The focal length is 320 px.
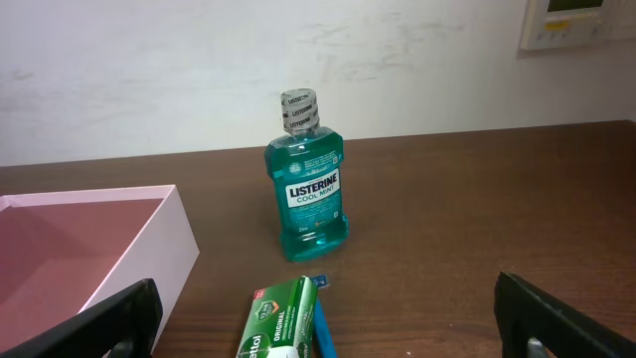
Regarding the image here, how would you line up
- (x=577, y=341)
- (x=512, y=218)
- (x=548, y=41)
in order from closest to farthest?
(x=577, y=341) → (x=512, y=218) → (x=548, y=41)

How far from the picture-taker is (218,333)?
28.0cm

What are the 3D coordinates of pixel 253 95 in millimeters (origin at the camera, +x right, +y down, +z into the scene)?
(-112, -149, 589)

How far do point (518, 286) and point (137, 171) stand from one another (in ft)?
2.06

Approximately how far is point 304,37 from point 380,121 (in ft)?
0.67

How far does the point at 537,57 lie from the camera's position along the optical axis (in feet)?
1.79

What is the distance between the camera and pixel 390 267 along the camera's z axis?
1.084 ft

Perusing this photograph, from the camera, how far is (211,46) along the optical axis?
54.7 centimetres

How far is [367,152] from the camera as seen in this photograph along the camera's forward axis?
56.8 centimetres

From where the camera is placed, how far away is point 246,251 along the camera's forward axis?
0.37 meters

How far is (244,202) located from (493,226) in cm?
32.0

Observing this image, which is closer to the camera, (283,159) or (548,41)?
(283,159)

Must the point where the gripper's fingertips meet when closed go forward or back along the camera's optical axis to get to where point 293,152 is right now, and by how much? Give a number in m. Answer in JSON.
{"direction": "forward", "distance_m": 0.192}

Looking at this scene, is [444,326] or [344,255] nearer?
[444,326]

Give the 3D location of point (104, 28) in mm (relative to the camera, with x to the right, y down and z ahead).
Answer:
(-353, -251, 535)

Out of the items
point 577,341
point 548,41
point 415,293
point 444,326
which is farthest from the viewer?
point 548,41

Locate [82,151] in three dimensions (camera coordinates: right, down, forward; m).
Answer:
(-0.473, -0.053, 0.651)

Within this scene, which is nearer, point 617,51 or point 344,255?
point 344,255

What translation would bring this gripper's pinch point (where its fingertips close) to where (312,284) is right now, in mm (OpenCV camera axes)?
(-2, 54, 174)

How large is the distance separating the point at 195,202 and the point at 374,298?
30.0cm

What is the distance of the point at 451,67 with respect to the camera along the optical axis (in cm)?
55.7

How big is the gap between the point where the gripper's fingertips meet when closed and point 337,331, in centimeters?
20.2

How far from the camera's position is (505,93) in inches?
22.77

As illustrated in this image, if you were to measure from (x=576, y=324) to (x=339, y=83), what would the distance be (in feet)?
1.79

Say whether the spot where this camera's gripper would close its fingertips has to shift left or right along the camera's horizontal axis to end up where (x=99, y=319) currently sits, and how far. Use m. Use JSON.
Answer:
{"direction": "left", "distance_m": 0.047}

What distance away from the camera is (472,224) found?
0.38m

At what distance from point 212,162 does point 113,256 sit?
249mm
